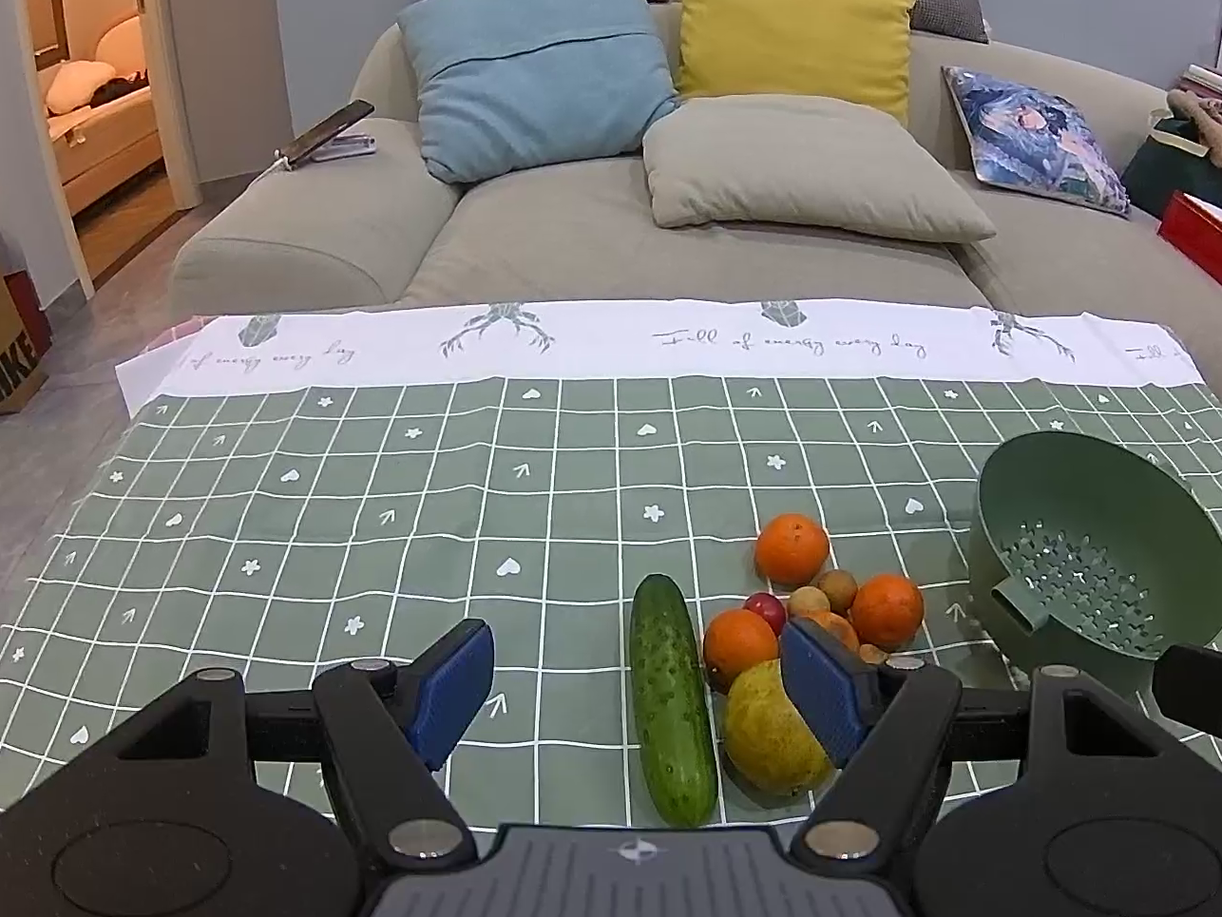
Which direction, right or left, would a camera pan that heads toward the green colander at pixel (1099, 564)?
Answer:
right
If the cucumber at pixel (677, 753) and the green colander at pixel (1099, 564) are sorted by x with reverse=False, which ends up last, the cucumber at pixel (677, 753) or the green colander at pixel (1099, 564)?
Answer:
the green colander
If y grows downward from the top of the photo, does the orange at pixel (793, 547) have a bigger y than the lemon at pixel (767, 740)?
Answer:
no
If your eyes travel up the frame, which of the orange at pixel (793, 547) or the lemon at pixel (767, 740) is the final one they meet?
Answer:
the orange
